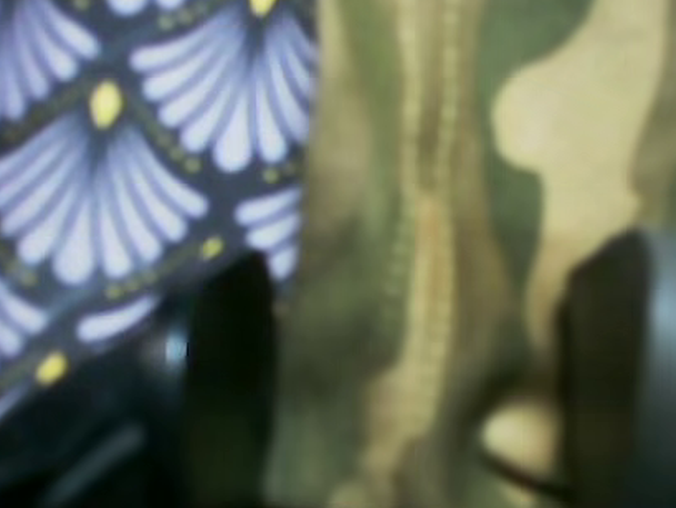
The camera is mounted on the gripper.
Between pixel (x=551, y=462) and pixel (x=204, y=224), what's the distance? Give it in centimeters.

Roughly 6.0 centimetres in a straight line.

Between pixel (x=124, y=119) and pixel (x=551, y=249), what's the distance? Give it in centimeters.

Roughly 6.7 centimetres in a straight line.

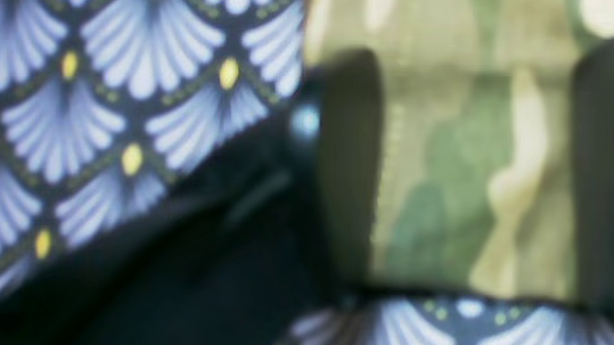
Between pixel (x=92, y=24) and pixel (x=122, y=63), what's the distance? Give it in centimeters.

Roughly 1.2 centimetres in a straight line.

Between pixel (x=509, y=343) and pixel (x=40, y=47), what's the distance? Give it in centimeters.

Roughly 12.3 centimetres in a straight line.

